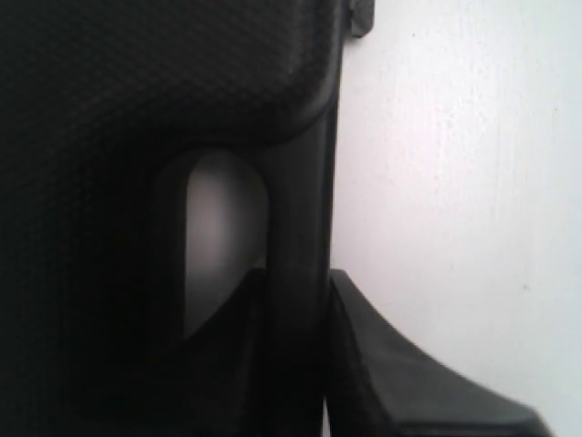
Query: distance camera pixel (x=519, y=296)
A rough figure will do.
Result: 133 mm.
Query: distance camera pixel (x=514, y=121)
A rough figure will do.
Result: 128 mm.
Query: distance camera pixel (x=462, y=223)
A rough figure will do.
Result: 132 mm.
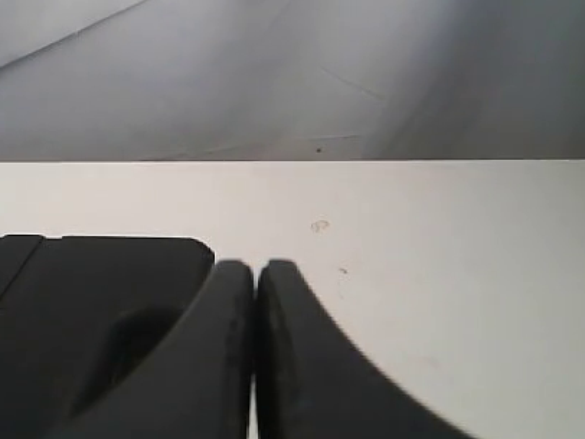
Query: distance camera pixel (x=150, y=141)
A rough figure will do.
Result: 950 mm.
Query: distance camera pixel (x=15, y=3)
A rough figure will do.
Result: 828 mm.
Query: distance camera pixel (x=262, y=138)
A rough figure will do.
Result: 962 mm.
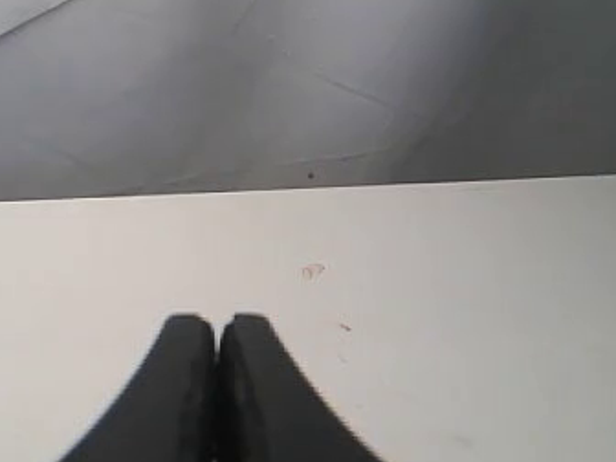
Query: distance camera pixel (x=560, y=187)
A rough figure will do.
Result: 704 mm.
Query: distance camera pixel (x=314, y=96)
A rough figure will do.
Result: 936 mm.
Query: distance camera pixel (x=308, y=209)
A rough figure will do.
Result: 674 mm.
